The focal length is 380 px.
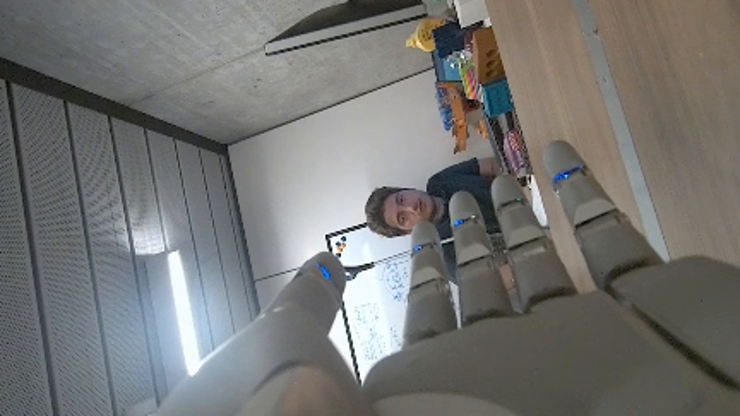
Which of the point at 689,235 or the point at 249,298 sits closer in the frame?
the point at 689,235

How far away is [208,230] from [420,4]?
1.83m

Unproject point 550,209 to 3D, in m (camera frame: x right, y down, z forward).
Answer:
(0.211, 0.002, 0.435)

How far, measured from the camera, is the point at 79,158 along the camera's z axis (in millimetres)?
1598

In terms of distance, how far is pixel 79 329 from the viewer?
141.3 centimetres

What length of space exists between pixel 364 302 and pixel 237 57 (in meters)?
1.27

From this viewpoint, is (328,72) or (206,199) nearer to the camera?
(328,72)

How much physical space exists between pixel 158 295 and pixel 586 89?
1909mm

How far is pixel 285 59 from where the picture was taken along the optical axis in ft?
6.07

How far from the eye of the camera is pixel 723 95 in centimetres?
13.6

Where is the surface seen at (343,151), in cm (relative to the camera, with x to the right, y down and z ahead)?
(-16.1, -32.1, 239.9)

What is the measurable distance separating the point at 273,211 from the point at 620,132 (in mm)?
2406

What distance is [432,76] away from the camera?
7.519ft

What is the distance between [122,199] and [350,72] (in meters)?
1.25

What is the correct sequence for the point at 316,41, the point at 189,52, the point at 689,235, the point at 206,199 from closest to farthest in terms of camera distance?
the point at 689,235 < the point at 316,41 < the point at 189,52 < the point at 206,199

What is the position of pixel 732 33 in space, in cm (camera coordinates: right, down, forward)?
(12.3, -5.4, 12.7)

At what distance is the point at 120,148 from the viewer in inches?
71.19

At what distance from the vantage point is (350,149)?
2389 millimetres

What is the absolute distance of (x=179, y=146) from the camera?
85.85 inches

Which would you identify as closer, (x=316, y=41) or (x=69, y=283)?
(x=316, y=41)

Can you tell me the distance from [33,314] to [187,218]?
865 millimetres

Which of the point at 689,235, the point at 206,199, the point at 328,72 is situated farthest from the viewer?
the point at 206,199

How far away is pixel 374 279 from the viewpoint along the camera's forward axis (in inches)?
81.44
